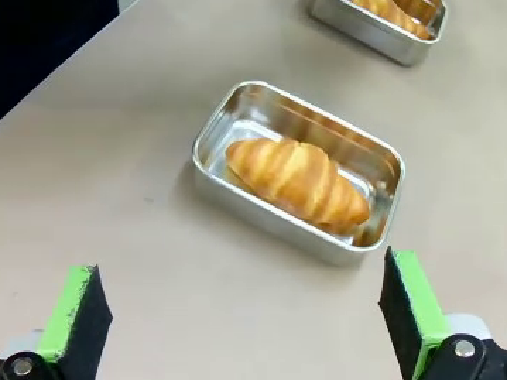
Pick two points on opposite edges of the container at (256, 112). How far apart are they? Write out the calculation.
Actual size ~ 12.7 cm
Opposite edges: (269, 232), (329, 114)
Apparent size = sqrt((329 - 269)**2 + (232 - 114)**2) = 132 px
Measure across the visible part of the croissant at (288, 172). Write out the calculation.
Actual size ~ 14.5 cm
Opposite edges: (233, 143), (368, 214)
Apparent size = sqrt((368 - 233)**2 + (214 - 143)**2) = 153 px
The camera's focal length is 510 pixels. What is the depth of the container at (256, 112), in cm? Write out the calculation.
Distance from the camera = focal length * actual size / apparent size = 510 * 12.7 / 132 = 49.1 cm
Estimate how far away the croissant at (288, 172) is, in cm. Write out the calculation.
Distance from the camera = focal length * actual size / apparent size = 510 * 14.5 / 153 = 48.3 cm
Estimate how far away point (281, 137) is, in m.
0.512
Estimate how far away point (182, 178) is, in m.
0.479
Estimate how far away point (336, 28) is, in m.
0.662
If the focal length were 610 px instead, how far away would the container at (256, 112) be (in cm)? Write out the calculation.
Distance from the camera = focal length * actual size / apparent size = 610 * 12.7 / 132 = 58.7 cm
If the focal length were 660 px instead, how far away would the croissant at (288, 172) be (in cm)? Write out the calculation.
Distance from the camera = focal length * actual size / apparent size = 660 * 14.5 / 153 = 62.5 cm
